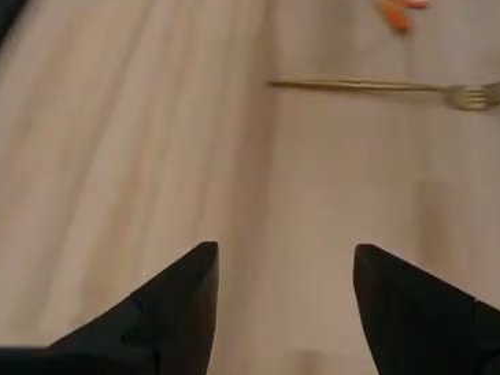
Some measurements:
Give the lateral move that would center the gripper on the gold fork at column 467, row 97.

right by 17 cm

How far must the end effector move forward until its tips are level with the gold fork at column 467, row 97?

29 cm

